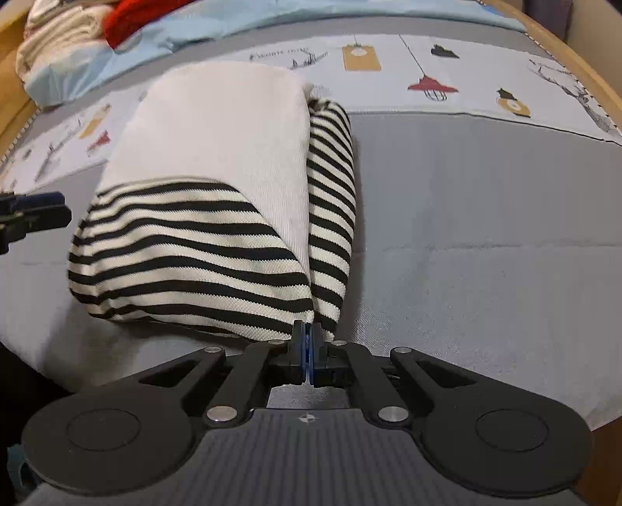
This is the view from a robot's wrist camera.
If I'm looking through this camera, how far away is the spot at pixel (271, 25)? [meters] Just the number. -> 0.560
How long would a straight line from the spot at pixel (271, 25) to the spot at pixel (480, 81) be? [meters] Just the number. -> 0.532
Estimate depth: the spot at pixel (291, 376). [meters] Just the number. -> 0.090
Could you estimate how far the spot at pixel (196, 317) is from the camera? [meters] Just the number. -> 0.187
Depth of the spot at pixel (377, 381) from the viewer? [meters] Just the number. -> 0.071
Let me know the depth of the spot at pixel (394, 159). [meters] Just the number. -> 0.287
